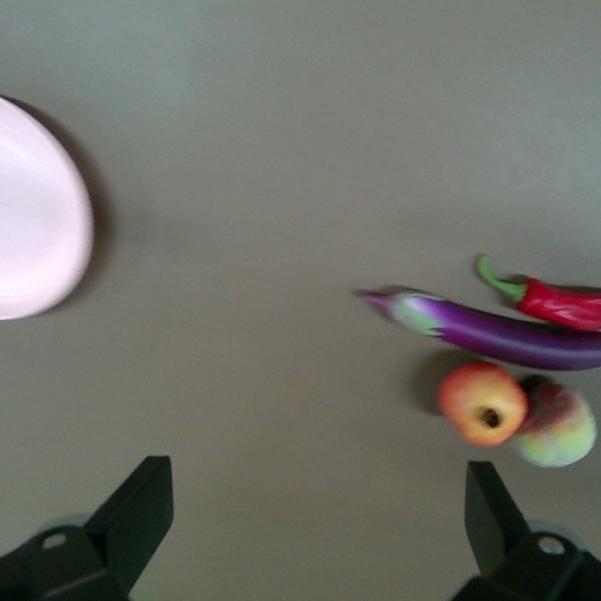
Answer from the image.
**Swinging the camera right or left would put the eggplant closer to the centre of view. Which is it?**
Right.

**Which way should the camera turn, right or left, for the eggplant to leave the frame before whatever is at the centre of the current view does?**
Left.

